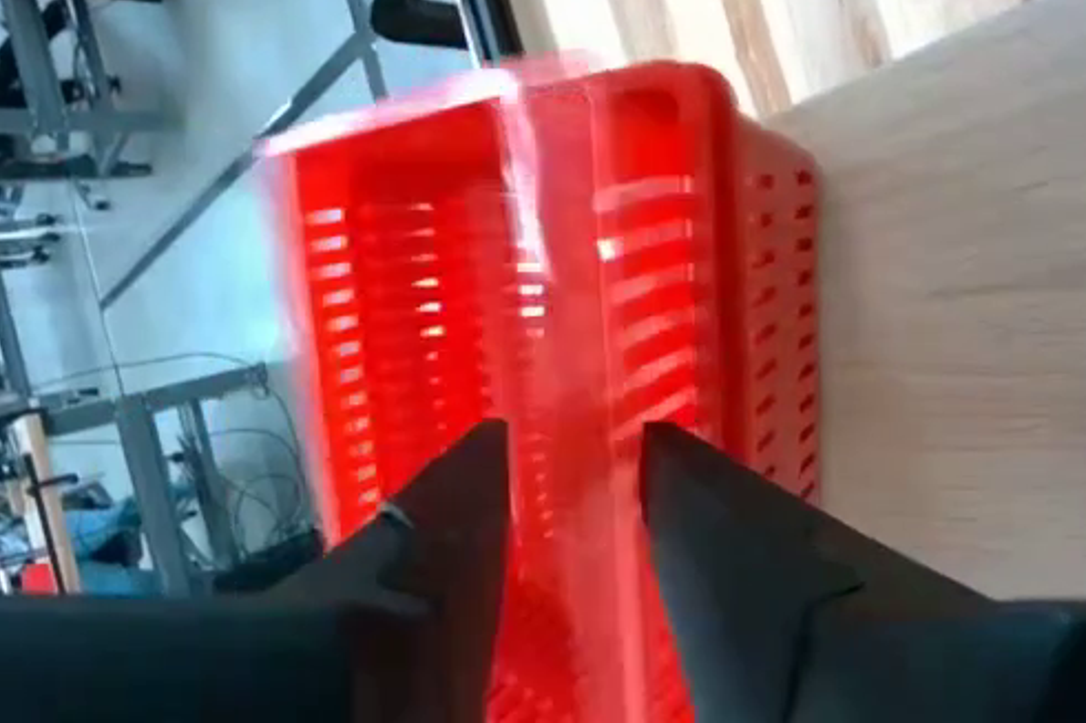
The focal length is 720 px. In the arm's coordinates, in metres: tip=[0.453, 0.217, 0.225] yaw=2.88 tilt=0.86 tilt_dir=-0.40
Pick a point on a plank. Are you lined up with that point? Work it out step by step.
Plank: at (1020, 151)
Going straight down, the gripper lands at: (859, 352)
Offset right in the picture: about 0.027 m
Offset up in the picture: about 0.046 m
Picture right, in the arm's axes = (cos(yaw), sin(yaw)) = (cos(2.88), sin(2.88)) = (-0.966, 0.259)
Picture up, in the arm's axes = (-sin(yaw), cos(yaw)) = (-0.259, -0.966)
Move = offset right * picture right + offset up * picture up = 0.027 * (-0.966, 0.259) + 0.046 * (-0.259, -0.966) = (-0.038, -0.037) m
Target = tip + move = (0.453, 0.217) + (-0.038, -0.037) = (0.415, 0.180) m
Length of the move = sqrt((-0.038)^2 + (-0.037)^2) = 0.053 m
Lined up (within 0.02 m)? 0.053 >= 0.02, so no
